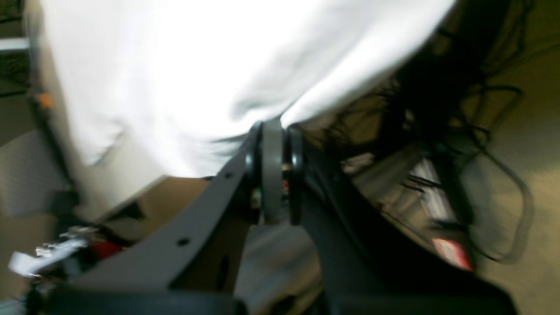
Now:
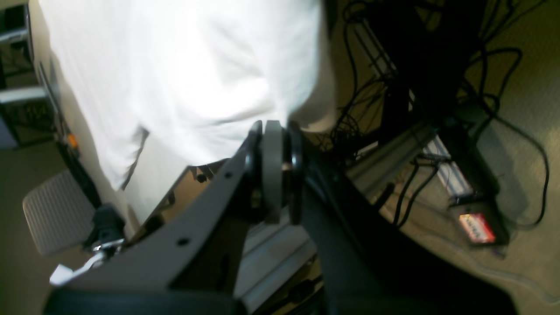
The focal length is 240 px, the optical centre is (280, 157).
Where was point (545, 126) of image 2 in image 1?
[530, 168]
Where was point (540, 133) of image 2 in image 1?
[524, 174]
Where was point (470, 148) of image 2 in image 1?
[455, 177]
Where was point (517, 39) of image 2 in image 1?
[519, 79]
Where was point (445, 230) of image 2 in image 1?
hidden
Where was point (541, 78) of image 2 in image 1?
[534, 121]
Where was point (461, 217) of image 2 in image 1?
[435, 241]
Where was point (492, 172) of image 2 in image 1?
[471, 203]
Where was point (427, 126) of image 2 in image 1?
[418, 148]
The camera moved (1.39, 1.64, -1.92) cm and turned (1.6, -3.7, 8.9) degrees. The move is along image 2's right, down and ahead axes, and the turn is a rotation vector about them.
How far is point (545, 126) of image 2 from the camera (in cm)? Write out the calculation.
In image 1: (530, 168)
Lens distortion: too large to triangulate
Estimated depth ≈ 54.1 cm
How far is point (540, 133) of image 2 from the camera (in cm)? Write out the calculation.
In image 1: (524, 174)
Lens distortion: too large to triangulate
Estimated depth ≈ 54.9 cm
